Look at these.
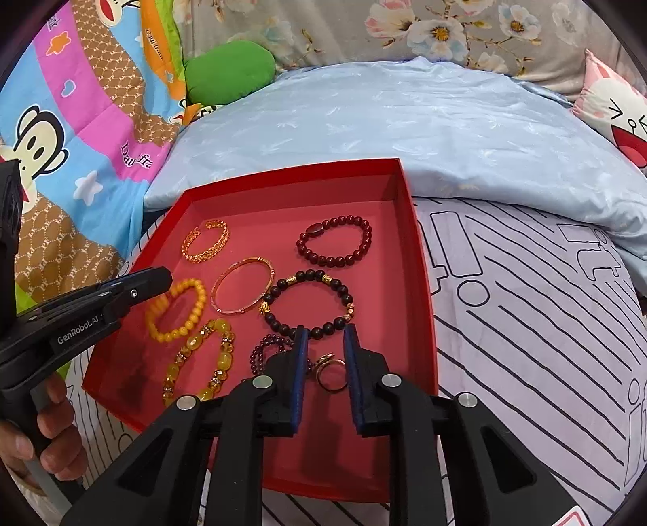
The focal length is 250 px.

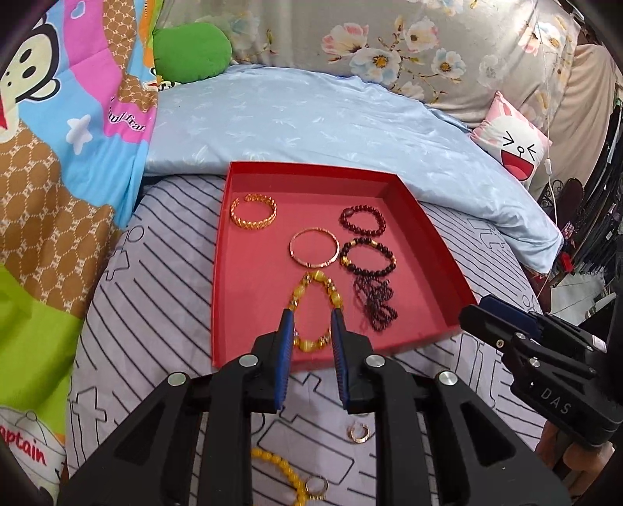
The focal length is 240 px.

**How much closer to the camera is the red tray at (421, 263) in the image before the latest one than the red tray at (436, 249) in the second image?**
0.128 meters

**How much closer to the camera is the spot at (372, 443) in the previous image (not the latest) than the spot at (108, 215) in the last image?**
0.098 meters

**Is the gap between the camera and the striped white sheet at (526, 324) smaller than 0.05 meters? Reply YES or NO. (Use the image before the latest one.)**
NO

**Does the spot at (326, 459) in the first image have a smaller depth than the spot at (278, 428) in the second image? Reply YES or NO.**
YES

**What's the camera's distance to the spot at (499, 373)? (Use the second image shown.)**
around 0.197 meters

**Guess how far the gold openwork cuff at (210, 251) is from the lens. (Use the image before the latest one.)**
around 0.236 meters

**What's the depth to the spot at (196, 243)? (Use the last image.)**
around 0.243 meters

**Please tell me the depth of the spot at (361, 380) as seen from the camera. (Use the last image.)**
around 0.071 meters

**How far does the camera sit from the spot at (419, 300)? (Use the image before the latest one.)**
around 0.134 meters

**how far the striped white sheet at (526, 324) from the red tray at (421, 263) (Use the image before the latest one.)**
around 0.101 meters

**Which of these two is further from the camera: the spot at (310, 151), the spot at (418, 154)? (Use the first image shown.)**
the spot at (310, 151)

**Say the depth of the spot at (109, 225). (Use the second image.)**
around 0.220 meters

